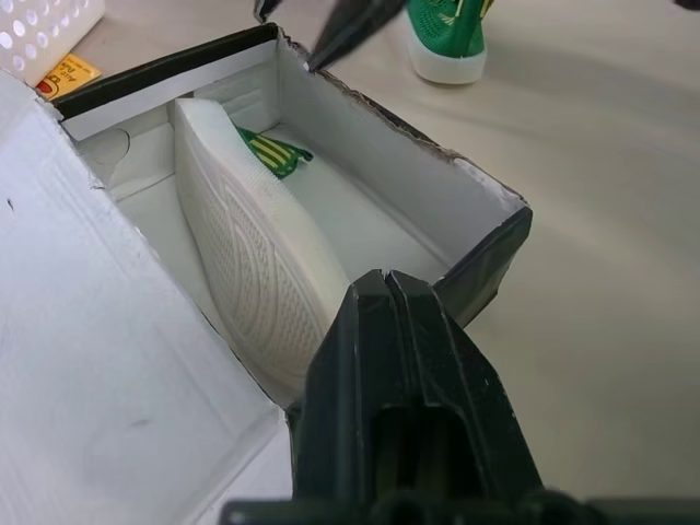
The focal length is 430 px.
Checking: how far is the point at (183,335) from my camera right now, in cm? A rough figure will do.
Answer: Around 11 cm.
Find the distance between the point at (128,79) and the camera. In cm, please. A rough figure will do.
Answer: Around 18 cm.
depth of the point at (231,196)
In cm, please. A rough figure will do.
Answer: Around 16 cm.
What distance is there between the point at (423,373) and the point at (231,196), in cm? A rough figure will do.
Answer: Around 12 cm.
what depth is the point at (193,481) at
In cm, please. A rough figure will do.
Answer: Around 9 cm.
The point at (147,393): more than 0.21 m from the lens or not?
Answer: No.
